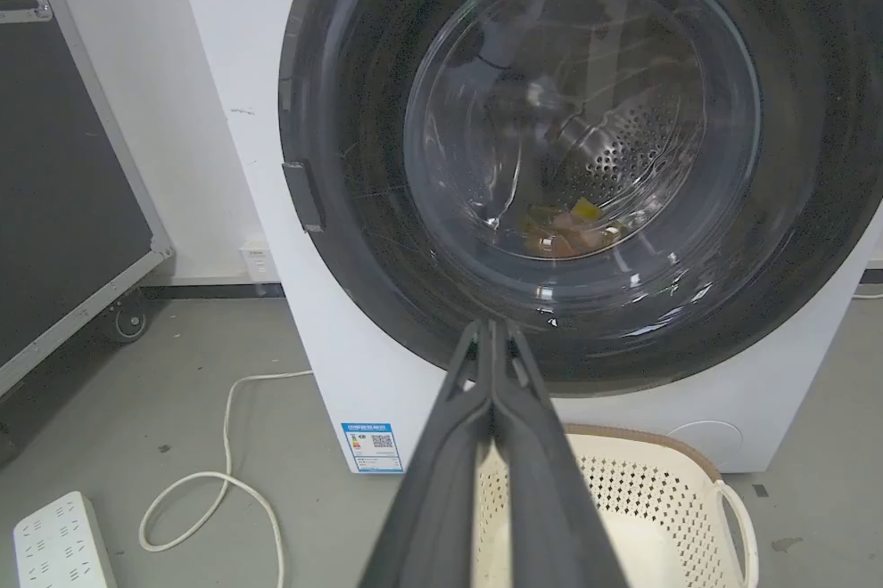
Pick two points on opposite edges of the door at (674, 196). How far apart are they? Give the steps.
Physical size ≈ 48.6 cm
Opposite edges: (292, 196), (882, 196)
Size in pixels = 882 - 292 = 590 px
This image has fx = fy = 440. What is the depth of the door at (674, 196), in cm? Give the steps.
Depth = focal length · physical size / size in pixels = 440 · 48.6 / 590 = 36.2 cm
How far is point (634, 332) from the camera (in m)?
0.432
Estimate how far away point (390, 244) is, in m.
0.408
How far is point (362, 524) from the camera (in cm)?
61.3
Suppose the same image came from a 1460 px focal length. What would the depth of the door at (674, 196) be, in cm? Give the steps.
Depth = focal length · physical size / size in pixels = 1460 · 48.6 / 590 = 120.3 cm
